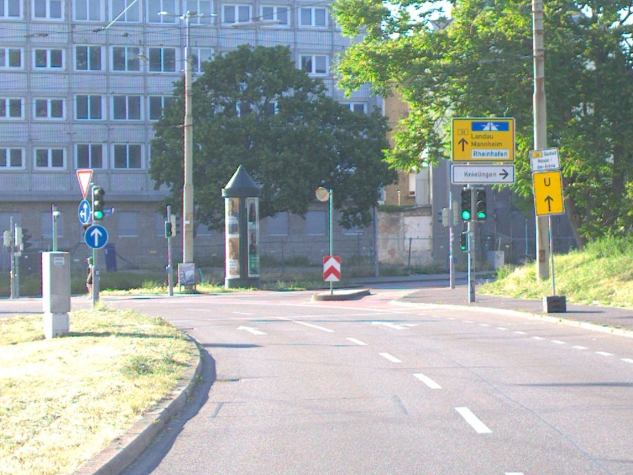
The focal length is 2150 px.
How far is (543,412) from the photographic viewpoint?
1986 centimetres

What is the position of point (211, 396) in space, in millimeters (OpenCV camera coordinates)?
(-1166, 1769, 24030)

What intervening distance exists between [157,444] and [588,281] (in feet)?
127

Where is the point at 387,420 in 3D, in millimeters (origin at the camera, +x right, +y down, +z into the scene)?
(647, 1654, 19496)

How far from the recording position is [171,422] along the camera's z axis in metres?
18.5

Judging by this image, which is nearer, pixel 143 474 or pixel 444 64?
pixel 143 474

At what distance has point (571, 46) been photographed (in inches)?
2947

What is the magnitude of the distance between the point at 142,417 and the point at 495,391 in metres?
5.43

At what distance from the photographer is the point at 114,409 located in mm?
19996

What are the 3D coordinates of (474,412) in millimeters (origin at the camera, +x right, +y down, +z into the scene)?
(1500, 1643, 20317)

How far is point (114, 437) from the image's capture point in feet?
54.7

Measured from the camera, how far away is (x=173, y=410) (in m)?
20.3

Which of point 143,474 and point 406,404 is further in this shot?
point 406,404

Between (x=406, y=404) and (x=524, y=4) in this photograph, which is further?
(x=524, y=4)

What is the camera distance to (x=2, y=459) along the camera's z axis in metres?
15.4

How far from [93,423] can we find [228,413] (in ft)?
7.56

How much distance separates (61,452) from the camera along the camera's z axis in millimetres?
15523

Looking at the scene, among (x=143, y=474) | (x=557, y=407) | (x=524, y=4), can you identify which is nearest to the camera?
(x=143, y=474)

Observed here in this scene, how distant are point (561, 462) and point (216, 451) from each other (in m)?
2.89

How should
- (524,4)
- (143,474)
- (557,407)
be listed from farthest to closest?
(524,4) → (557,407) → (143,474)

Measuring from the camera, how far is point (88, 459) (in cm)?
1503

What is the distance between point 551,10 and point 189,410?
182ft

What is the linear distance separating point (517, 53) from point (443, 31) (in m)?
3.27
